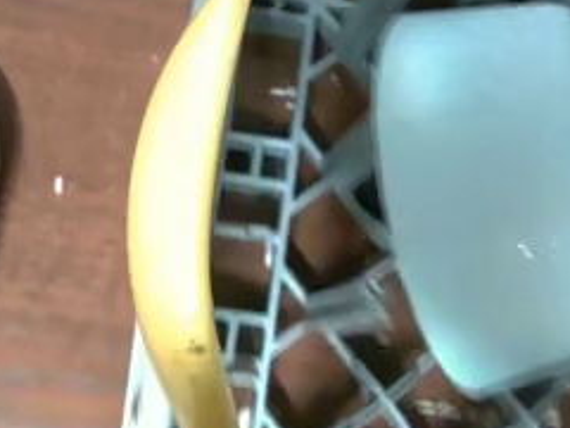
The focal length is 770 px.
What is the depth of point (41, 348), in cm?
29.3
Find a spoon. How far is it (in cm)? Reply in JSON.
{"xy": [181, 269], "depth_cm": 8.7}
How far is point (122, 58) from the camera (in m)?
0.311
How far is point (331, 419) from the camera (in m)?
0.290
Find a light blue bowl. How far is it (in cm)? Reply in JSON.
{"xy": [514, 196], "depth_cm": 18.8}
